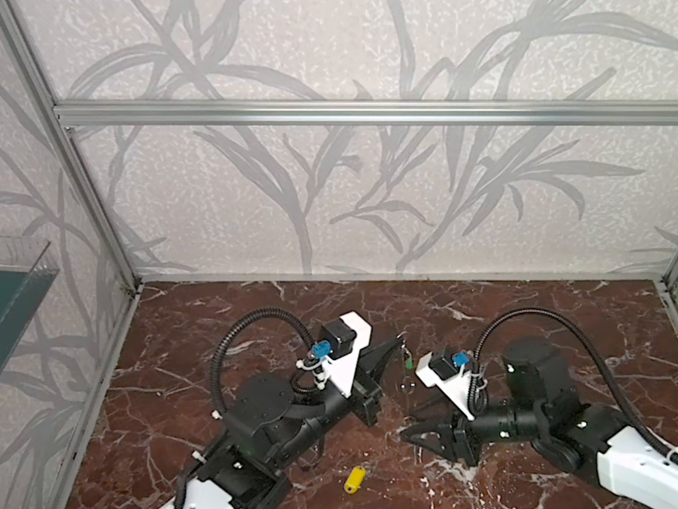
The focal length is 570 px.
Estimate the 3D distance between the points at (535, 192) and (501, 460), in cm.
52.7
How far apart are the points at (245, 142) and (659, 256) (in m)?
0.900
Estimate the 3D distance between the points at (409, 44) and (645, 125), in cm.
45.3
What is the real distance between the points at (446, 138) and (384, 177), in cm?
13.7
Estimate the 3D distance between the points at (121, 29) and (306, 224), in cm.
45.9
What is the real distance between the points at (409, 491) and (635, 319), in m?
0.611
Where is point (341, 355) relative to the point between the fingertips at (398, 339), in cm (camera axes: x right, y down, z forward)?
-6.4, 1.5, -10.9
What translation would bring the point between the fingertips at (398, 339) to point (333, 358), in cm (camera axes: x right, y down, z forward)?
-7.2, 1.7, -11.0
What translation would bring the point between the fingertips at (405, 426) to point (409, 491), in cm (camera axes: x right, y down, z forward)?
1.4, 13.4, 16.3
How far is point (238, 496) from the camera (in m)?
0.569
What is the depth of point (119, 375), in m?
1.081
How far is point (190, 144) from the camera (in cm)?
102.7
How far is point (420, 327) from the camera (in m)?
1.155
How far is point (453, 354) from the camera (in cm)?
67.8
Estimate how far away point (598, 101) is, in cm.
97.8
